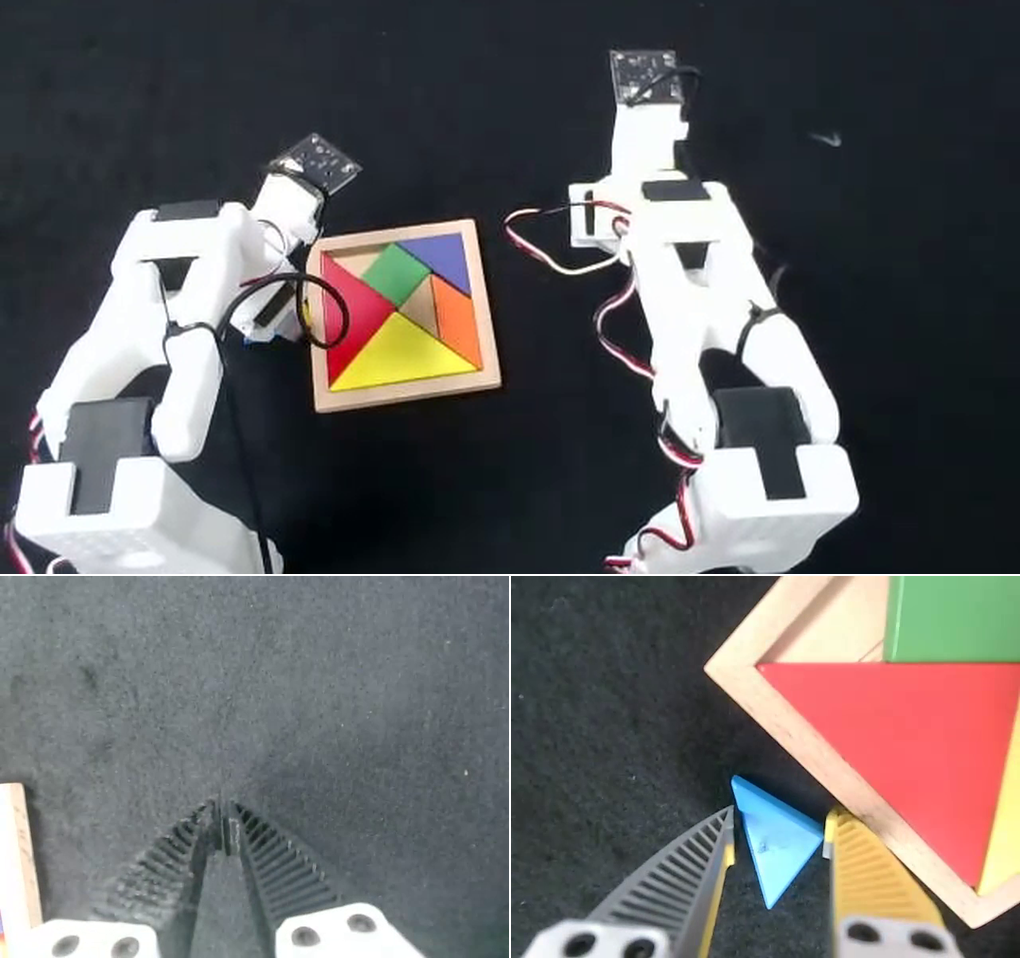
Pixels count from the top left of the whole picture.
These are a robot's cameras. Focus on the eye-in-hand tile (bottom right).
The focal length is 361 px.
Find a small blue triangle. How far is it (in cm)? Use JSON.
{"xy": [774, 835], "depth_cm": 11.4}
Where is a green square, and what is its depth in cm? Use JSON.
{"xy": [956, 615], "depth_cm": 9.1}
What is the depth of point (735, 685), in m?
0.100
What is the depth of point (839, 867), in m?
0.096
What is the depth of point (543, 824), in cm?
12.7
